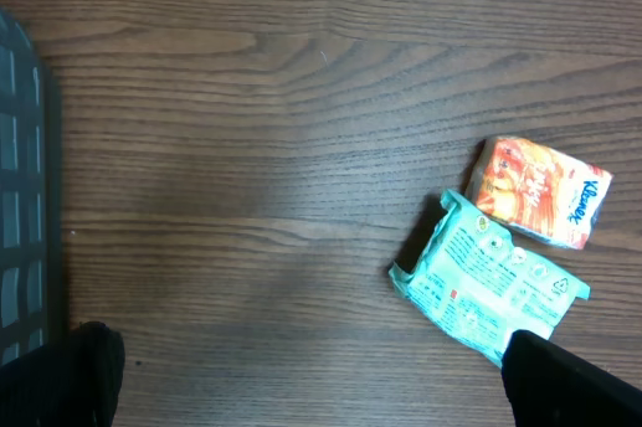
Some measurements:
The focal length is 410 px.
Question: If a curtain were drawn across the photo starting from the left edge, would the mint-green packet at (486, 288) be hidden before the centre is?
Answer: No.

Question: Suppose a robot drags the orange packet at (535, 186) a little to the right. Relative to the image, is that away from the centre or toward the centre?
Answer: Away from the centre.

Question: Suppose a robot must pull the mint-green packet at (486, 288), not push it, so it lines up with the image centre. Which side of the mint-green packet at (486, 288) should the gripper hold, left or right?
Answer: Left.

